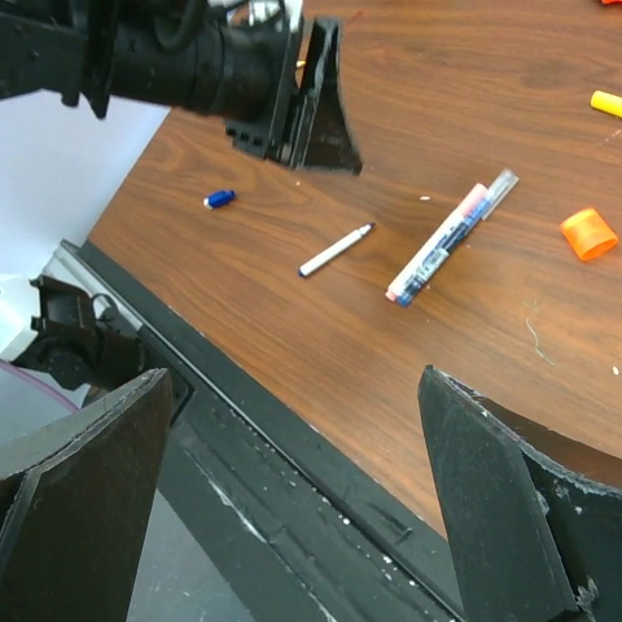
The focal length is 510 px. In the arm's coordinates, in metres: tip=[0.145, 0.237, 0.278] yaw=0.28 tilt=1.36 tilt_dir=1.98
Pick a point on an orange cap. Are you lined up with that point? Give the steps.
Orange cap: pixel (586, 230)
Where the gripper would land if lowered vertically: (496, 484)
Offset right in the image ≈ 0.095 m
Offset up in the image ≈ 0.166 m
Image right, in the arm's axes = (cos(yaw), sin(yaw)) = (cos(0.28), sin(0.28)) = (0.961, 0.276)
Image up, in the arm's axes = (-sin(yaw), cos(yaw)) = (-0.276, 0.961)
Move = offset right × image right + offset up × image up = 0.095 × (0.961, 0.276) + 0.166 × (-0.276, 0.961) = (0.045, 0.186) m
New position = tip + move = (0.145, 0.237) + (0.045, 0.186) = (0.190, 0.423) m
Distance to move = √(0.045² + 0.186²) = 0.191 m
Lined up (within 0.02 m)? 0.191 ≥ 0.02, so no
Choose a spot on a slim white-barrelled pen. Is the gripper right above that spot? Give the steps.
Slim white-barrelled pen: pixel (358, 233)
Where the gripper would land if lowered vertically: (496, 484)
Offset right in the image ≈ -0.086 m
Offset up in the image ≈ 0.231 m
Image right, in the arm's axes = (cos(yaw), sin(yaw)) = (cos(0.28), sin(0.28)) = (0.961, 0.276)
Image up, in the arm's axes = (-sin(yaw), cos(yaw)) = (-0.276, 0.961)
Move = offset right × image right + offset up × image up = -0.086 × (0.961, 0.276) + 0.231 × (-0.276, 0.961) = (-0.146, 0.198) m
New position = tip + move = (0.145, 0.237) + (-0.146, 0.198) = (-0.001, 0.435) m
Distance to move = √((-0.146)² + 0.198²) = 0.246 m
Lined up (within 0.02 m)? 0.246 ≥ 0.02, so no
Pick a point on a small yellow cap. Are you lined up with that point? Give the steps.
Small yellow cap: pixel (605, 103)
Where the gripper would land if lowered vertically: (496, 484)
Offset right in the image ≈ 0.132 m
Offset up in the image ≈ 0.275 m
Image right, in the arm's axes = (cos(yaw), sin(yaw)) = (cos(0.28), sin(0.28)) = (0.961, 0.276)
Image up, in the arm's axes = (-sin(yaw), cos(yaw)) = (-0.276, 0.961)
Move = offset right × image right + offset up × image up = 0.132 × (0.961, 0.276) + 0.275 × (-0.276, 0.961) = (0.051, 0.301) m
New position = tip + move = (0.145, 0.237) + (0.051, 0.301) = (0.196, 0.538) m
Distance to move = √(0.051² + 0.301²) = 0.305 m
Lined up (within 0.02 m)? 0.305 ≥ 0.02, so no
